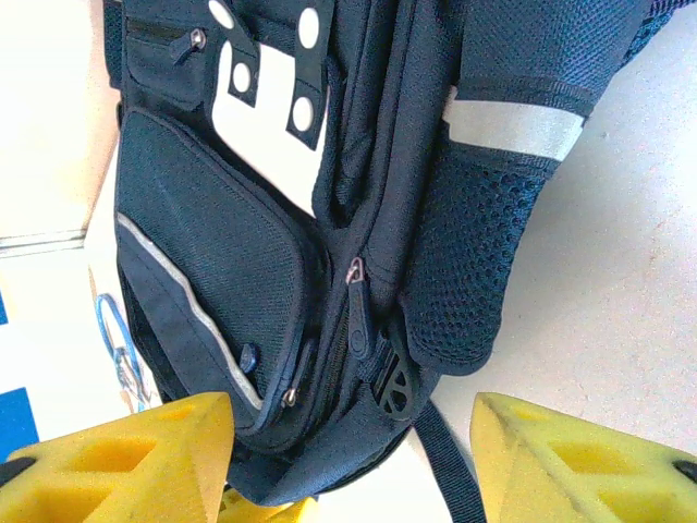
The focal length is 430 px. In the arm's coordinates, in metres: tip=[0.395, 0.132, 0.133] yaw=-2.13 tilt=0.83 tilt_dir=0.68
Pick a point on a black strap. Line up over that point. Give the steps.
Black strap: pixel (459, 485)
Where the gripper would land: (485, 341)
Error right in the picture ≈ -0.038 m
Error up in the picture ≈ -0.111 m
Picture right, in the arm's axes = (cos(yaw), sin(yaw)) = (cos(-2.13), sin(-2.13)) = (-0.531, -0.848)
Picture up, in the arm's axes = (-sin(yaw), cos(yaw)) = (0.848, -0.531)
Move = error right × picture right + error up × picture up = -0.038 × (-0.531, -0.848) + (-0.111) × (0.848, -0.531) = (-0.074, 0.091) m
New position = tip + move = (0.395, 0.132) + (-0.074, 0.091) = (0.321, 0.223) m
Distance to move = √((-0.074)² + 0.091²) = 0.117 m
Lined up before the move (within 0.02 m)? 0.117 ≥ 0.02, so no
